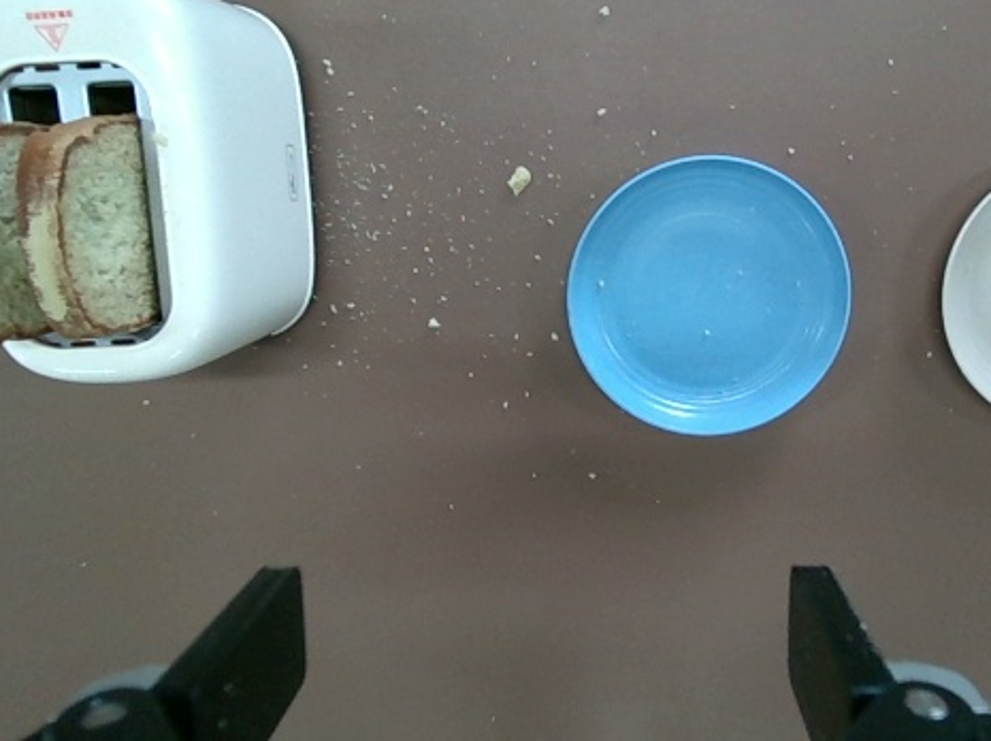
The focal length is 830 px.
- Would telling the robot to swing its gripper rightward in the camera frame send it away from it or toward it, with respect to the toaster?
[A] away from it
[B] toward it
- [A]
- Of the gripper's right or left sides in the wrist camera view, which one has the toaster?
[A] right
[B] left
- [B]
